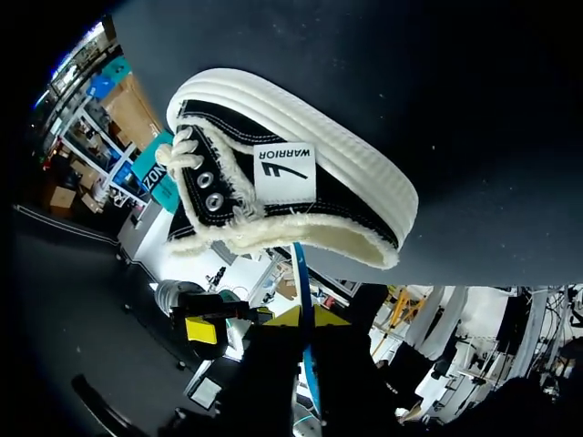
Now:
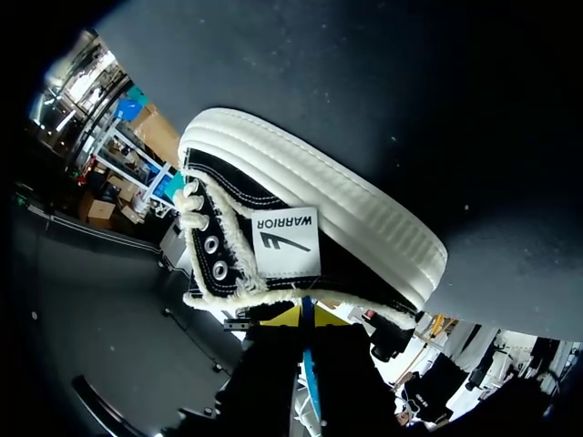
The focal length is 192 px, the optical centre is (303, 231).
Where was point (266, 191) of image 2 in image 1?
[266, 131]
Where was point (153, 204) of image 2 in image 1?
[112, 192]
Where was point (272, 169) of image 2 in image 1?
[275, 114]
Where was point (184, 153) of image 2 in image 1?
[180, 104]
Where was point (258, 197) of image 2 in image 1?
[258, 135]
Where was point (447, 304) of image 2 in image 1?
[417, 265]
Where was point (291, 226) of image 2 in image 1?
[291, 156]
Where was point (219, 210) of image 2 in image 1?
[217, 149]
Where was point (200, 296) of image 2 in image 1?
[189, 233]
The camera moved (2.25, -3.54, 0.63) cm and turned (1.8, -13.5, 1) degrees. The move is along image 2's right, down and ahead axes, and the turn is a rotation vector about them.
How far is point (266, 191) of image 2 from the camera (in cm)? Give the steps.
Match in image 1: (266, 131)
Lens distortion: too large to triangulate
Depth: about 10.2 cm
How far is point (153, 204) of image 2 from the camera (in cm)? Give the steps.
Match in image 1: (112, 192)
Lens distortion: too large to triangulate
Depth: about 220.1 cm
